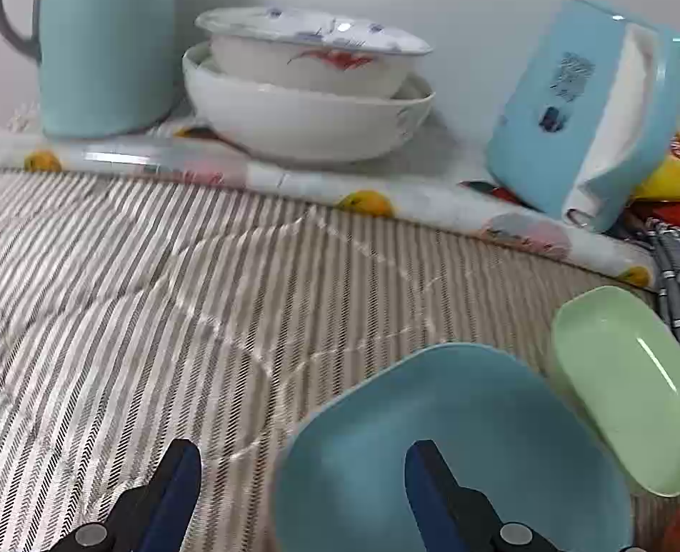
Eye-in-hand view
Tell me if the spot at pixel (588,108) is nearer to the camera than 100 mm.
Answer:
no
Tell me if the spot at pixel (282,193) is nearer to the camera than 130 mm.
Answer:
no
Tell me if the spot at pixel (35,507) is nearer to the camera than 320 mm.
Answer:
yes
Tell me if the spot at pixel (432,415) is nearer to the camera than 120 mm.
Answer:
no
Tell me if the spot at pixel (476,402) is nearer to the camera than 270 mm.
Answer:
yes
